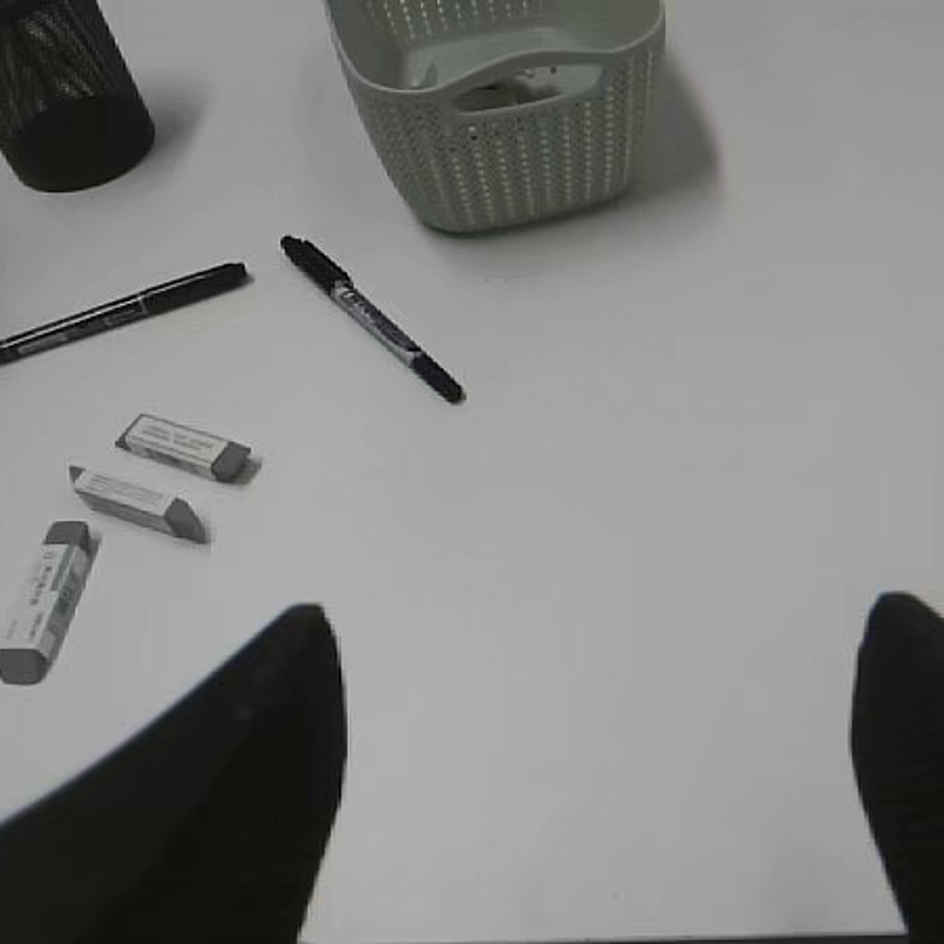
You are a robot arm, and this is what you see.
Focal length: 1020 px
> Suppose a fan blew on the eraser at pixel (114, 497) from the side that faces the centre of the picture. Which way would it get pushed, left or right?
left
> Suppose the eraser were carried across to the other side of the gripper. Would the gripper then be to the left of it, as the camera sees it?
yes
